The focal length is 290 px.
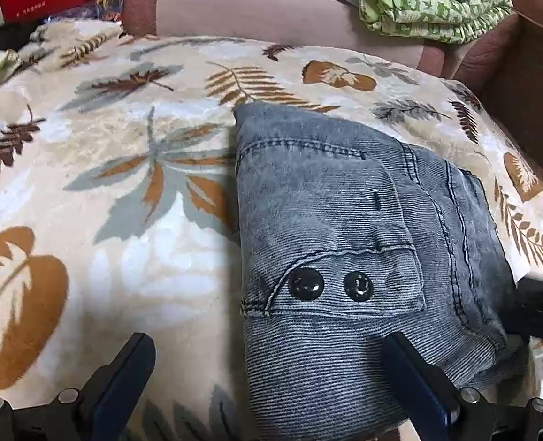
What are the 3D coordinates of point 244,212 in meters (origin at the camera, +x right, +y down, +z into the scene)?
(-0.014, -0.004, 0.149)

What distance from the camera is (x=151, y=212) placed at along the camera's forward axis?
18.0 cm

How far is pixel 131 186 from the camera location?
7.53 inches

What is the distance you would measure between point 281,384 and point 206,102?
0.274m

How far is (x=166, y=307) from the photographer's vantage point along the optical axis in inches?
5.52

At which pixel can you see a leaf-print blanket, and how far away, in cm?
(31, 196), 17.0 cm

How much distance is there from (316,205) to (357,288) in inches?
1.85

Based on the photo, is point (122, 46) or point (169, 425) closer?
point (169, 425)

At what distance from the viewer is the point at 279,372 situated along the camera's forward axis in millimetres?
98

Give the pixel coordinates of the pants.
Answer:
(337, 233)

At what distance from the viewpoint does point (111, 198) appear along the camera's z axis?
7.14 inches

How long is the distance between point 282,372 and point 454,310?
103 mm

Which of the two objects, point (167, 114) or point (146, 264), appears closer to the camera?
point (146, 264)

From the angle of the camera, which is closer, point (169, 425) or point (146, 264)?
point (169, 425)

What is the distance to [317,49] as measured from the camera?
1.651ft

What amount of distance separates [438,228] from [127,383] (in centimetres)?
18.0

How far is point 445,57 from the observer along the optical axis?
0.579m

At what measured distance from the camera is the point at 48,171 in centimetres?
18.9

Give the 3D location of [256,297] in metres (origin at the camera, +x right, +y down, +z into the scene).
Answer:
(-0.007, 0.032, 0.119)
